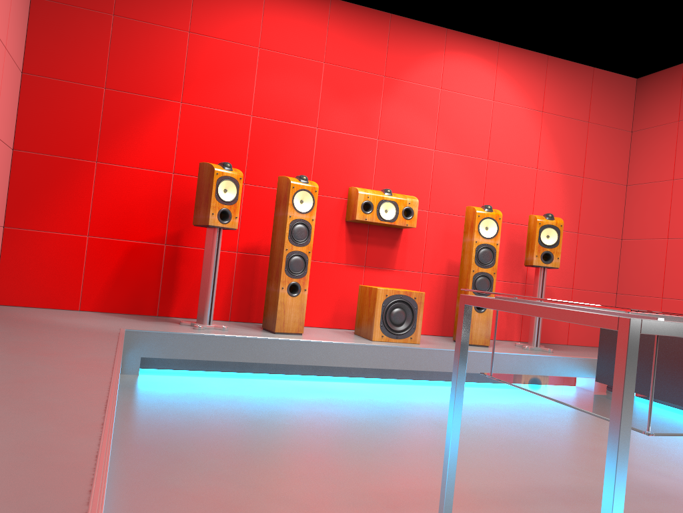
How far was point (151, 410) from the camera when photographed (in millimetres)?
2615

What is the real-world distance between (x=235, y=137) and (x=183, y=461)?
275cm

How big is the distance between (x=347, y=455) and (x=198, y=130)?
273 cm

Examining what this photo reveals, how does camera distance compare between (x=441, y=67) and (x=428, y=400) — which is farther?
(x=441, y=67)

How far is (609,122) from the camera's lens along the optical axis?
538cm

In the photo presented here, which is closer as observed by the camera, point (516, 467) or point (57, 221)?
point (516, 467)

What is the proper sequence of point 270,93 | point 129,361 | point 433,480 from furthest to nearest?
1. point 270,93
2. point 129,361
3. point 433,480

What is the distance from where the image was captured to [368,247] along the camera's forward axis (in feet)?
15.1

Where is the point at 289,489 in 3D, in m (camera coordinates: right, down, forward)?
(-0.16, 0.73, 1.86)

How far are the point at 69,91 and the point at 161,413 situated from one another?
7.97 feet

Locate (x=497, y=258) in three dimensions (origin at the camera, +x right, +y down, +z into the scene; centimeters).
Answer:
(115, 2, 437)

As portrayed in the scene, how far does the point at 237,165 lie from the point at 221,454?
2.56 metres

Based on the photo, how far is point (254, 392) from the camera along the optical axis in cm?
319

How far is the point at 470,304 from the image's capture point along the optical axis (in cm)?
146

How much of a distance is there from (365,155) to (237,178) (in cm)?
123

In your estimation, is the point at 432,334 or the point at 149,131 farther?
the point at 432,334

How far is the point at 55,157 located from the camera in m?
3.88

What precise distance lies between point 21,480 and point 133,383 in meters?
2.07

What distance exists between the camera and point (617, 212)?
542cm

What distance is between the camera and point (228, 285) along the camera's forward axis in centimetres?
426

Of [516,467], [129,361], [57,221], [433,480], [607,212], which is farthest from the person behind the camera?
[607,212]

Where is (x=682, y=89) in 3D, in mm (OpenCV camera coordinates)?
(2880, -1410, 4993)

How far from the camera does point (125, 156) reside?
402 centimetres
